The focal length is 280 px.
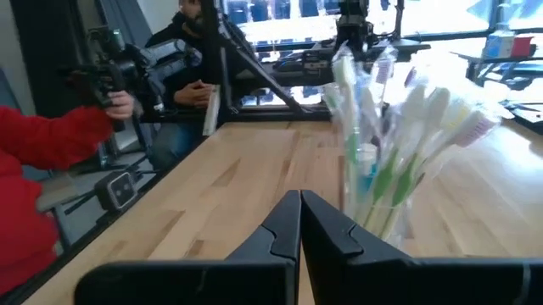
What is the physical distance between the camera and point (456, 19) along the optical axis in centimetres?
294.5

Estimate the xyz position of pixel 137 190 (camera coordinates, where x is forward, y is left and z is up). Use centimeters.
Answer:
(43.4, 22.1, -6.0)

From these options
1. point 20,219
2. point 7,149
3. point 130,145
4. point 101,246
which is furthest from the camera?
point 130,145

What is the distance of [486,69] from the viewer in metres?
2.473

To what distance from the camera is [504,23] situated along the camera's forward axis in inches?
109.70

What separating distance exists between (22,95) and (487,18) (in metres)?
4.419

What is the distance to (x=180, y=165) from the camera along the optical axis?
1.671ft

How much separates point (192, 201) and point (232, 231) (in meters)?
0.098

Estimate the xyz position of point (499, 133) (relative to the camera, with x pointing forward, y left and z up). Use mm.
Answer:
(538, -440, 38)

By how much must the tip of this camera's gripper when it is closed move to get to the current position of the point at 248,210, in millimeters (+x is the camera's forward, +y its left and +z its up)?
(264, 49, -60)

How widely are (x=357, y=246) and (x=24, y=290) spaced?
15.15 inches

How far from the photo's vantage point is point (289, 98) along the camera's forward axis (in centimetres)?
72.7

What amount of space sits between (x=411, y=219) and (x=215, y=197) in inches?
10.40

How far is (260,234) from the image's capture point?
0.227ft

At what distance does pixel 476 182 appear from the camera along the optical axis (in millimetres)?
397

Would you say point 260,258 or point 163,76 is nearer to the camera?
point 260,258

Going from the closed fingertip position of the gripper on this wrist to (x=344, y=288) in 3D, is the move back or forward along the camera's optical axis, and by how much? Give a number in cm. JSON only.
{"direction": "back", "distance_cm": 5.1}

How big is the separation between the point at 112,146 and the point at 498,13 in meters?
4.083

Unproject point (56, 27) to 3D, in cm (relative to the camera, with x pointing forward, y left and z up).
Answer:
(202.1, 163.9, 92.9)

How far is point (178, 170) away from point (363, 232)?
0.466 m

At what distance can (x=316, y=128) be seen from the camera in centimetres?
62.5

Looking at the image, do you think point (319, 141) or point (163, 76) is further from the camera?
point (163, 76)

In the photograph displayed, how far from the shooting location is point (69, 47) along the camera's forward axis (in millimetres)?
2063

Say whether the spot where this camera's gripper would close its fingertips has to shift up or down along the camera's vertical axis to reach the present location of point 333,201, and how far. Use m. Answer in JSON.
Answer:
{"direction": "down", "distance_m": 0.049}

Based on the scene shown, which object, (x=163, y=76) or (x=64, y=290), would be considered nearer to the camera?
(x=64, y=290)

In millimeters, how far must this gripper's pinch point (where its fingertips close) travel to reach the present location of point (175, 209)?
322

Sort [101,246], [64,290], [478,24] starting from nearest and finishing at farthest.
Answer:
[64,290]
[101,246]
[478,24]
